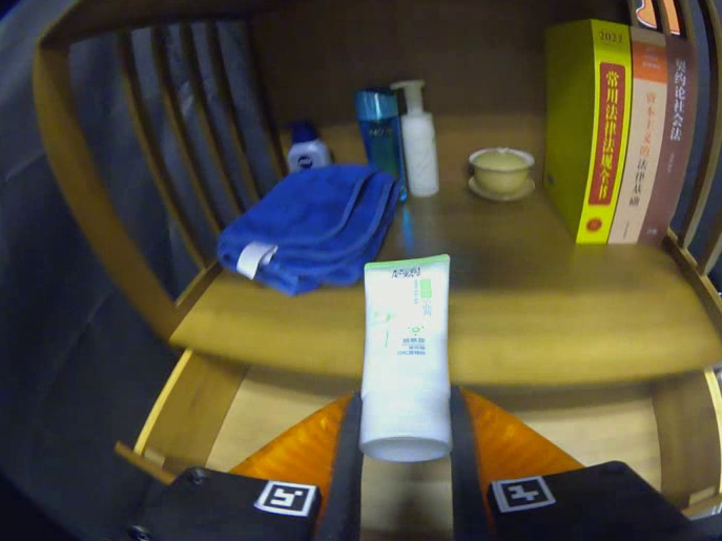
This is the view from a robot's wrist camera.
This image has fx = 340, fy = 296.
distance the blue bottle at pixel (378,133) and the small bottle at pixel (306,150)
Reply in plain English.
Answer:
distance from the blue bottle at pixel (378,133) to the small bottle at pixel (306,150) is roughly 0.123 m
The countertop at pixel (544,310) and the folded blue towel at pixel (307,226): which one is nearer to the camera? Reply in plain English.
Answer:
Comparing the countertop at pixel (544,310) with the folded blue towel at pixel (307,226), the nearer to the camera is the countertop.
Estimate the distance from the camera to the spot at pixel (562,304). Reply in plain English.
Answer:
Along the camera's viewing axis, the spot at pixel (562,304) is 0.282 m out.
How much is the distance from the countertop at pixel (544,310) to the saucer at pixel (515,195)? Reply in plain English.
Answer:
The Euclidean distance from the countertop at pixel (544,310) to the saucer at pixel (515,195) measures 0.198 m.
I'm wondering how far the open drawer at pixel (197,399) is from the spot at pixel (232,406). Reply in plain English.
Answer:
Taking depth into account, the spot at pixel (232,406) and the open drawer at pixel (197,399) are 0.063 m apart.
